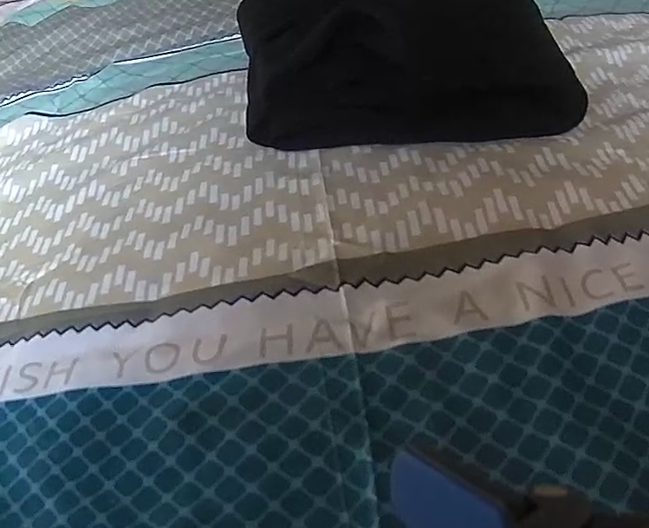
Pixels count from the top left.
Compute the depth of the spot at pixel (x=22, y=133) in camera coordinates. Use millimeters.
509mm
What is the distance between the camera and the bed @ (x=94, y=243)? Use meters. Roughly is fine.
0.37m
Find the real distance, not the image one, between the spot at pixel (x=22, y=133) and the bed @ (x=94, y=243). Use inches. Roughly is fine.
8in
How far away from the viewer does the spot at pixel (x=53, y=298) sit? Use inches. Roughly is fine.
13in
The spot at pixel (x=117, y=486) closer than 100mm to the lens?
no
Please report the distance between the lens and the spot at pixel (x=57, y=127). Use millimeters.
508mm
